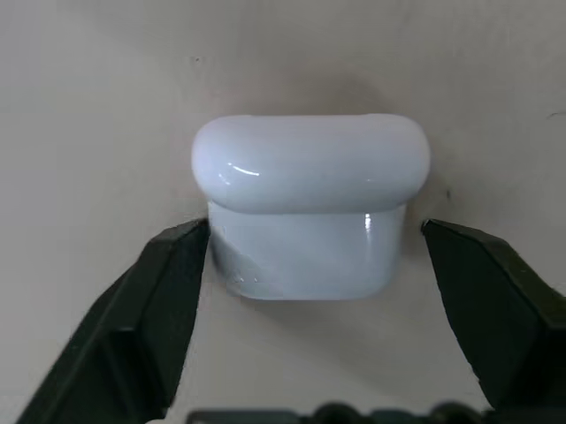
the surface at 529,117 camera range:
9.1 centimeters
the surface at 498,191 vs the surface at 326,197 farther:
the surface at 498,191
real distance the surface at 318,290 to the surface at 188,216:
4.3 centimeters
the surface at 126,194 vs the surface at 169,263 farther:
the surface at 126,194
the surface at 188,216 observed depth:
10.3 centimeters
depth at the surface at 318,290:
9.1 centimeters
